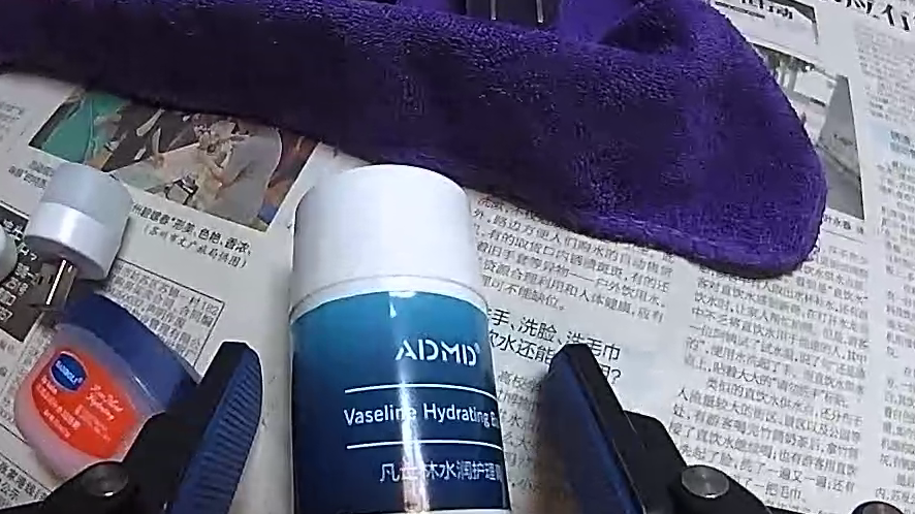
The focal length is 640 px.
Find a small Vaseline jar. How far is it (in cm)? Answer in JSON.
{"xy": [401, 468], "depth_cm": 8.5}
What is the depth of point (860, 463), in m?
0.106
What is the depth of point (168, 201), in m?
0.157
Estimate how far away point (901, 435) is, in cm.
10.8
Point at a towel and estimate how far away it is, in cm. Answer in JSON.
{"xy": [636, 123], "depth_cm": 12.8}
